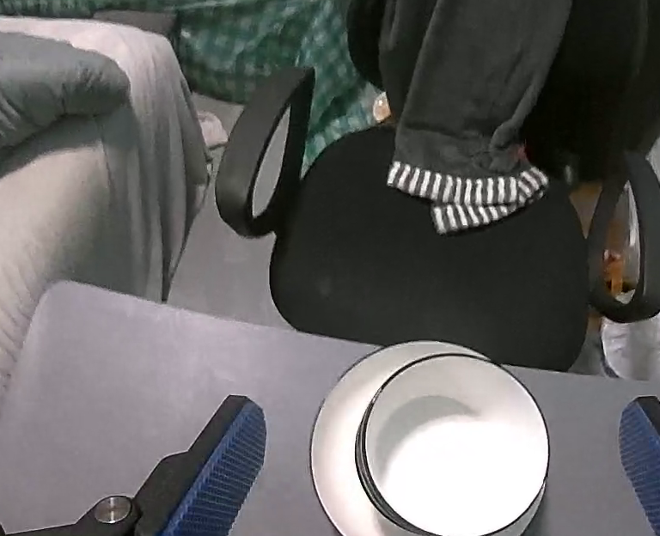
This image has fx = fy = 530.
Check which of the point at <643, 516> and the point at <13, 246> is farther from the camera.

The point at <13, 246>

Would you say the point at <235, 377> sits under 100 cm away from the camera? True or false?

True

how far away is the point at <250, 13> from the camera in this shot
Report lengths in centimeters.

Approximately 130.4 cm

